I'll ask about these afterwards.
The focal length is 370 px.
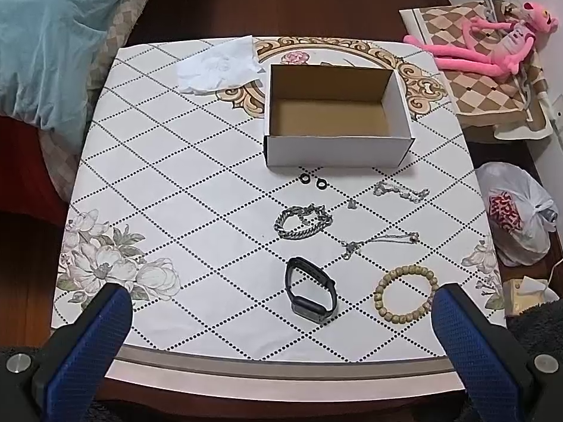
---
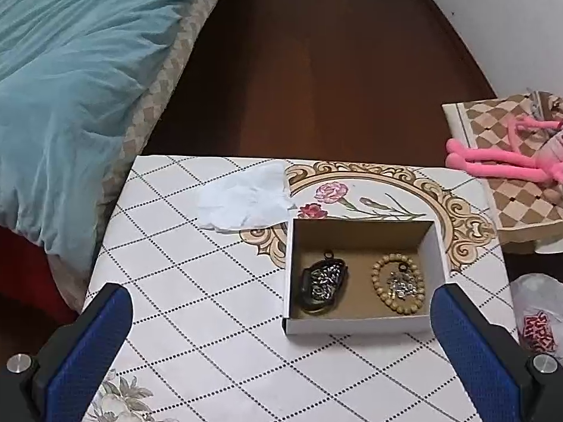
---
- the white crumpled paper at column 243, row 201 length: 13.1 centimetres
